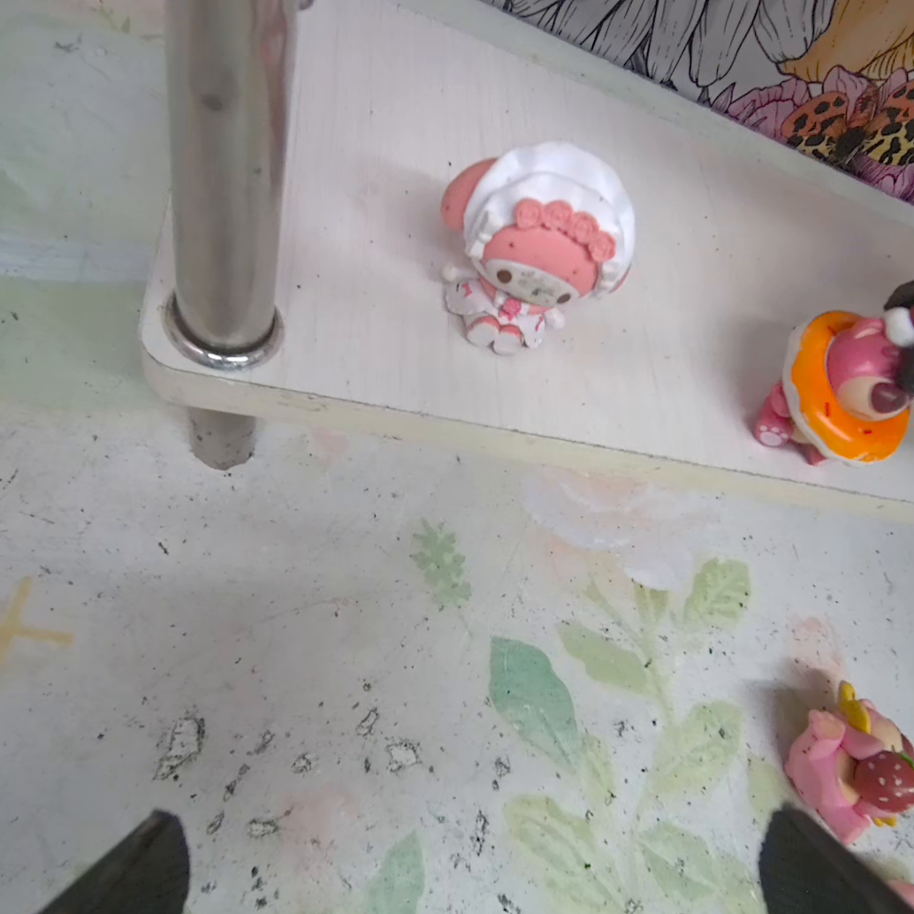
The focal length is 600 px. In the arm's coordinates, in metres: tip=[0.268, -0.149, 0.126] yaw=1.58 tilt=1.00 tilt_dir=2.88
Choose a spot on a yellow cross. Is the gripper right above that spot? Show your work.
Yellow cross: pixel (9, 628)
Spot straight below the gripper: (337, 849)
Offset right in the picture ≈ -0.102 m
Offset up in the picture ≈ 0.056 m
Picture right, in the arm's axes = (cos(yaw), sin(yaw)) = (cos(1.58), sin(1.58)) = (-0.009, 1.000)
Picture up, in the arm's axes = (-sin(yaw), cos(yaw)) = (-1.000, -0.009)
Move = offset right × picture right + offset up × picture up = -0.102 × (-0.009, 1.000) + 0.056 × (-1.000, -0.009) = (-0.055, -0.103) m
Goal = tip + move = (0.268, -0.149) + (-0.055, -0.103) = (0.213, -0.252) m
Length of the move = √((-0.055)² + (-0.103)²) = 0.117 m
Lined up (within 0.02 m)? 0.117 ≥ 0.02, so no
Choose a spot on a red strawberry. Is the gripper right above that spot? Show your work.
Red strawberry: pixel (887, 779)
Spot straight below the gripper: (337, 849)
Offset right in the picture ≈ 0.199 m
Offset up in the picture ≈ 0.019 m
Picture right, in the arm's axes = (cos(yaw), sin(yaw)) = (cos(1.58), sin(1.58)) = (-0.009, 1.000)
Picture up, in the arm's axes = (-sin(yaw), cos(yaw)) = (-1.000, -0.009)
Move = offset right × picture right + offset up × picture up = 0.199 × (-0.009, 1.000) + 0.019 × (-1.000, -0.009) = (-0.021, 0.199) m
Goal = tip + move = (0.268, -0.149) + (-0.021, 0.199) = (0.247, 0.050) m
Length of the move = √((-0.021)² + 0.199²) = 0.200 m
Lined up (within 0.02 m)? 0.200 ≥ 0.02, so no
